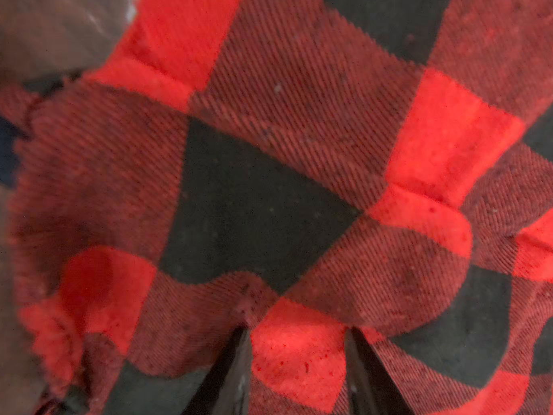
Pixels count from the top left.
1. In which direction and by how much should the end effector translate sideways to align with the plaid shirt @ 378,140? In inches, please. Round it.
1 in right
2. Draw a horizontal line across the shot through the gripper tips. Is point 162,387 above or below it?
below
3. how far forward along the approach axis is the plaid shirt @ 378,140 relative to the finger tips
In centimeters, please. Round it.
about 1 cm
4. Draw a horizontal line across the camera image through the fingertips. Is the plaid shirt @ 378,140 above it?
yes
